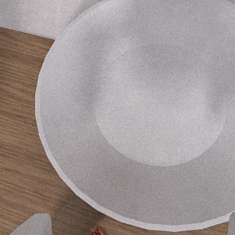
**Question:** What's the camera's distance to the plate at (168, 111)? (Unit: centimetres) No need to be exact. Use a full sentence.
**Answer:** The plate at (168, 111) lies at roughly 17 cm from the camera.

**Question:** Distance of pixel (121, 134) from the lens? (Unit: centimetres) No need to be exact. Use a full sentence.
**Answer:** The distance from the camera to pixel (121, 134) is 16 cm.

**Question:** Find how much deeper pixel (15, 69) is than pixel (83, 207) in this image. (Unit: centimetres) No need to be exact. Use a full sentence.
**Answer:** The offset in depth of pixel (15, 69) relative to pixel (83, 207) is 3 cm.

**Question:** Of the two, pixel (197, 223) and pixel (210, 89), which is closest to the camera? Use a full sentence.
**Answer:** Of pixel (197, 223) and pixel (210, 89), the shallower in depth is pixel (197, 223).

